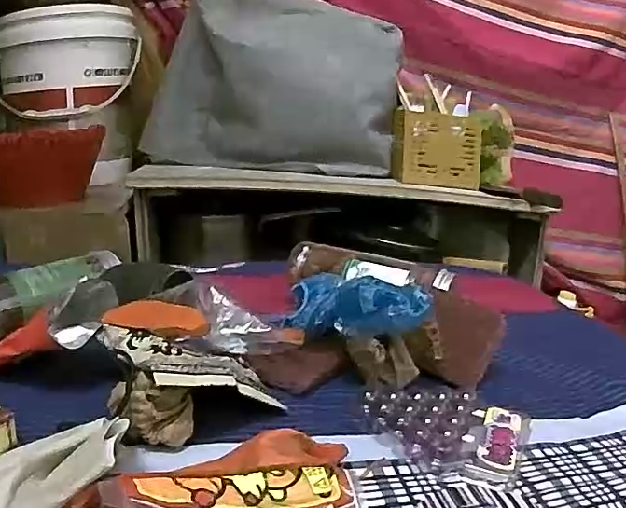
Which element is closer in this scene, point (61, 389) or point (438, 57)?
point (61, 389)

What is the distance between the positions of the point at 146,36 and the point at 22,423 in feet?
3.602

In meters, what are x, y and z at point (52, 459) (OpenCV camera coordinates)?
(-0.116, 0.092, 0.229)

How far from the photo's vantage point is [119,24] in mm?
1039

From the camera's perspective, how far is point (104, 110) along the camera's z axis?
1.057m

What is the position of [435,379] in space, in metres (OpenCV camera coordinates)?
(0.091, 0.086, 0.405)

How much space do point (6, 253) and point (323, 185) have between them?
512mm

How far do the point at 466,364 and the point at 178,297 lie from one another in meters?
0.204

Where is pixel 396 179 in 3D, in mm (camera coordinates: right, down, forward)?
(157, -138, 1049)

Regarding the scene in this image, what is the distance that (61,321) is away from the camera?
1.088 ft

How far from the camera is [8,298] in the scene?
1.264 feet

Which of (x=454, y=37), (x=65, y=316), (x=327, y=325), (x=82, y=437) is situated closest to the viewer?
(x=82, y=437)

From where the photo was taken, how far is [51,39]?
96.2 cm

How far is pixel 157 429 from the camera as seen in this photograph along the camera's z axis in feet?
0.934

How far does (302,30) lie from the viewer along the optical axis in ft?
3.279

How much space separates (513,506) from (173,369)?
7.58 inches

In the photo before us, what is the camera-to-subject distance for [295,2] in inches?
39.95

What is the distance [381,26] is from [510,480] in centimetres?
89.9

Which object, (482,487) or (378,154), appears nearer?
(482,487)

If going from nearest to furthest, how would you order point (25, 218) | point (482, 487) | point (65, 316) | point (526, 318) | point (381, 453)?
point (482, 487), point (381, 453), point (65, 316), point (526, 318), point (25, 218)

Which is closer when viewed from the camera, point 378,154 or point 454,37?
point 378,154

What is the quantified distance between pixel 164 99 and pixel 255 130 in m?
0.204

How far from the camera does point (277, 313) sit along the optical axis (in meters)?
0.503
